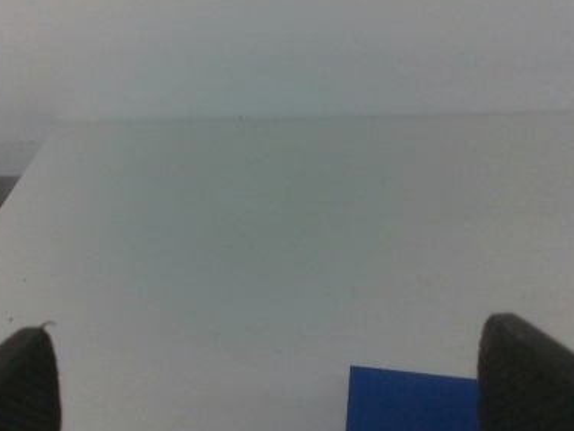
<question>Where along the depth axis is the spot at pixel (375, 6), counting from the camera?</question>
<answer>22.5 inches</answer>
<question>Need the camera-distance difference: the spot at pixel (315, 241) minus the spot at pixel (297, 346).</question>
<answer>3.3 inches</answer>
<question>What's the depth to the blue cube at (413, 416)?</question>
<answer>10.7 inches</answer>
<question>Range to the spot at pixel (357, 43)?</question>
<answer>23.1 inches</answer>
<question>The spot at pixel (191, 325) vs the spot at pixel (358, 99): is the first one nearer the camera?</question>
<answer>yes</answer>
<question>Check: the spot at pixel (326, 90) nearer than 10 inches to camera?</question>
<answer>no</answer>
